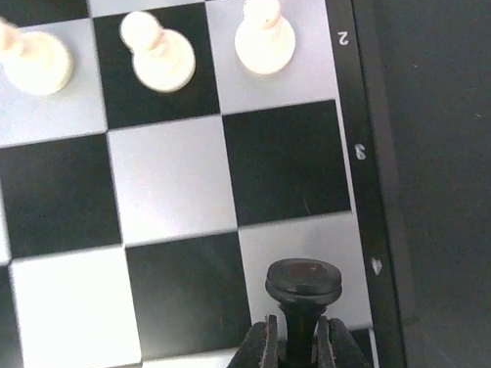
**Question:** Determine the physical width of the pale chessmen at 164,59. Use a full sentence.
**Answer:** The width of the pale chessmen at 164,59 is 1.5 centimeters.

**Question:** Which sits further from the lens, the black pawn at 305,285 or the board at 140,208? Use a full sentence.
**Answer:** Looking at the board at 140,208 and the black pawn at 305,285, the one further back is the board.

**Question:** Give an estimate of the distance between the black pawn at 305,285 and the board at 140,208. Use a full sentence.
**Answer:** The real-world distance between the black pawn at 305,285 and the board at 140,208 is approximately 5.1 centimeters.

